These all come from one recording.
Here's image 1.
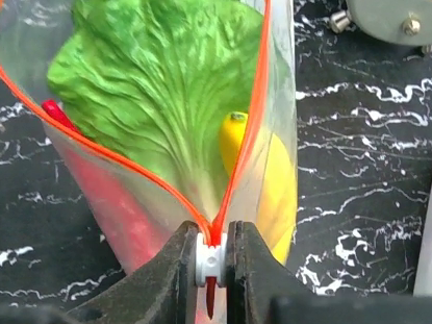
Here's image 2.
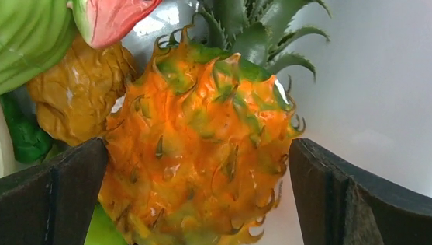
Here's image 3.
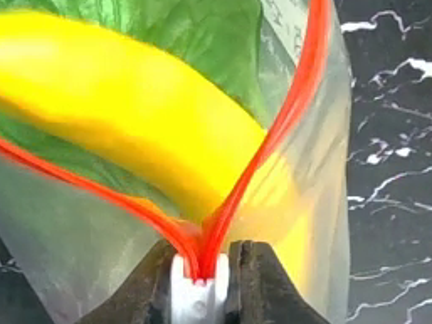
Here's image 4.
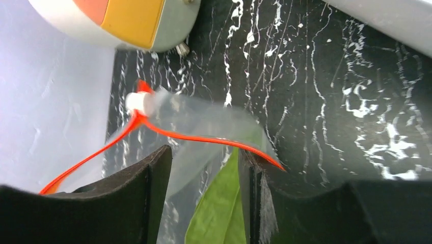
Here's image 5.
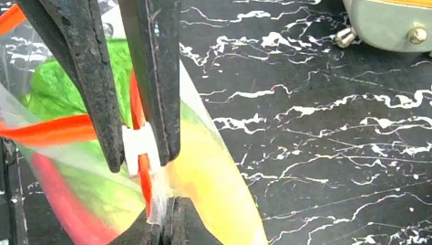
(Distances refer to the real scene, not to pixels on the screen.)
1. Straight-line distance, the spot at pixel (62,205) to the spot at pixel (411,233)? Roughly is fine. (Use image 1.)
14 in
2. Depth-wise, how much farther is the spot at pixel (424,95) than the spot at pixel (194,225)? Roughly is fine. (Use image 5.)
19 in
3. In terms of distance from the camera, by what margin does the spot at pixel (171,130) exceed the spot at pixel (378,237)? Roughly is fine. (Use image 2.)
2 in
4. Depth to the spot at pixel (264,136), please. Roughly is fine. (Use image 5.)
19 in
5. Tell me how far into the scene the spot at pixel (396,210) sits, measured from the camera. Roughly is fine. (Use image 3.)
17 in
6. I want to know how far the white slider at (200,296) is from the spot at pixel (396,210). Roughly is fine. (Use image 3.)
13 in
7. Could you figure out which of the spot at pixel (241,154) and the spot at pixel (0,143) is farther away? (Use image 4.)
the spot at pixel (0,143)
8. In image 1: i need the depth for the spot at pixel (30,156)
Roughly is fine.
15 in
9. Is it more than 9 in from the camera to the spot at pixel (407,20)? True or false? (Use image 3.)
true
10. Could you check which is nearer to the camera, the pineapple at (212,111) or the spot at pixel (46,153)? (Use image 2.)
the pineapple at (212,111)
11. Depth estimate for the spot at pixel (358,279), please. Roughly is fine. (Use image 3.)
16 in
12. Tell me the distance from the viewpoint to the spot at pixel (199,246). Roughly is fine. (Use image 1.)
5 in
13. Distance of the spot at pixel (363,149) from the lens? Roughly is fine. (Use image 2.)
6 in
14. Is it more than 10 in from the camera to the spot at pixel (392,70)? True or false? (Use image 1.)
true
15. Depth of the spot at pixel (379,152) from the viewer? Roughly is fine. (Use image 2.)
5 in
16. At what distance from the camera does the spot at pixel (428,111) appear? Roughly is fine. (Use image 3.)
18 in
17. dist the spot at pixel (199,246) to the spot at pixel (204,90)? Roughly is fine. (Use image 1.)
4 in
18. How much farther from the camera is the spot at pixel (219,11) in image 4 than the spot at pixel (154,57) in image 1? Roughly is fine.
8 in
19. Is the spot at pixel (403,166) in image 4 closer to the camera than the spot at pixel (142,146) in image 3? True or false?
false
